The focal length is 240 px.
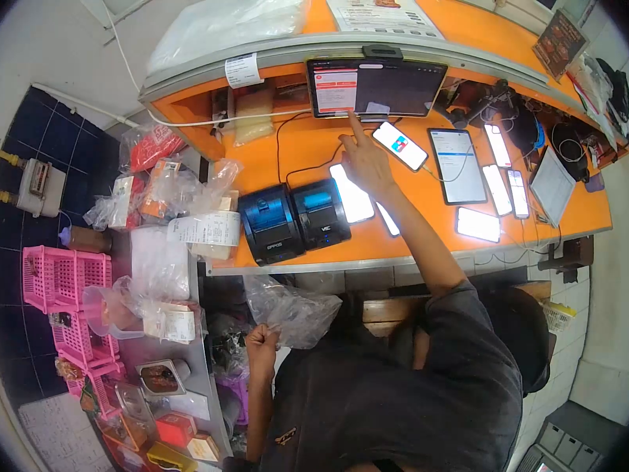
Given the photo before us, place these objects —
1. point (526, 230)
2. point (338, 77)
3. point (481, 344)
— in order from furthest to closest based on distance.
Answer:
point (526, 230) → point (338, 77) → point (481, 344)

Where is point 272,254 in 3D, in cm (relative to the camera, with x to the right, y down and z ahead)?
(-9.9, 4.3, 56.5)

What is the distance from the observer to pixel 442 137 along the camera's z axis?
0.627 meters

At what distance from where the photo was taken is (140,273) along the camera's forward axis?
60.9 centimetres

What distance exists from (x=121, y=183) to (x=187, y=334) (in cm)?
53.7

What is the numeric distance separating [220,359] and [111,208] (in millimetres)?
734

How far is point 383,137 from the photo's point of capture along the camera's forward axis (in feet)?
2.087

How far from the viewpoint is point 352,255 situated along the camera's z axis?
0.855 meters

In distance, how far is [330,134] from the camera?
0.642 m

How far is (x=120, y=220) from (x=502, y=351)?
0.945 meters

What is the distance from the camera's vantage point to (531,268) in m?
1.323

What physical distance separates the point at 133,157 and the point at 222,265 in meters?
0.480

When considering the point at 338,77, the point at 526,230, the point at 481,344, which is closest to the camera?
the point at 481,344

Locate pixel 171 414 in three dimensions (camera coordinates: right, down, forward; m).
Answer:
(-0.454, 0.577, 0.516)

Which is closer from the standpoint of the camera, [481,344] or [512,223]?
[481,344]

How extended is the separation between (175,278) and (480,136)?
41.48 inches

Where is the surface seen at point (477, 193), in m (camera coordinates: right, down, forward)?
(0.492, -0.126, 0.600)

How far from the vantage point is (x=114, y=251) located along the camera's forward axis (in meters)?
0.652

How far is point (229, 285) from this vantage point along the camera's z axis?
3.923ft

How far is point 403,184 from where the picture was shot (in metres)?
0.616

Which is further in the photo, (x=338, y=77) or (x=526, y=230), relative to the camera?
(x=526, y=230)

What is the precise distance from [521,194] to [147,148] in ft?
4.279
